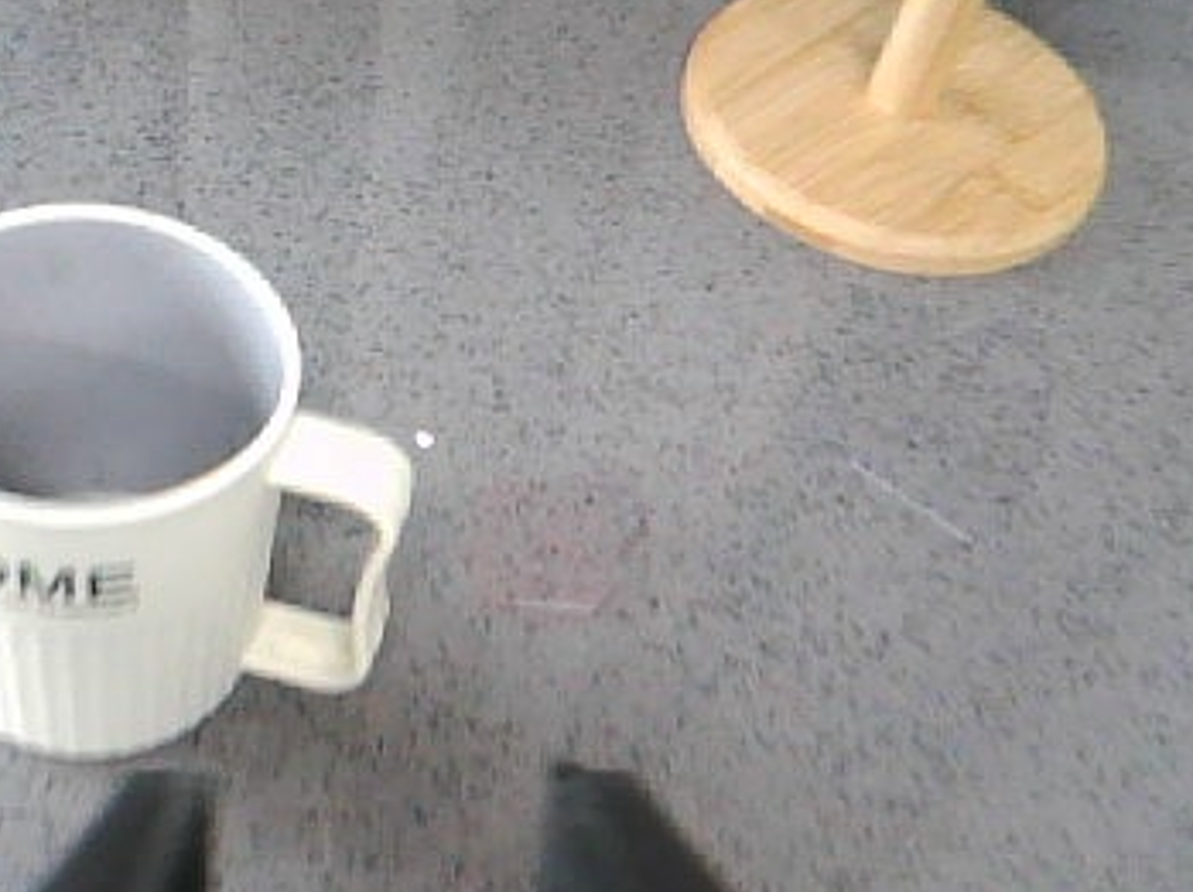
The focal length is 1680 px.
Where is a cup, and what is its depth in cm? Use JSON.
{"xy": [94, 531], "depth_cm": 29.9}
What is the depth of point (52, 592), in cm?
31.5
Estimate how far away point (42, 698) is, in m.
0.350
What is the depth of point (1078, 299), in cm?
49.5
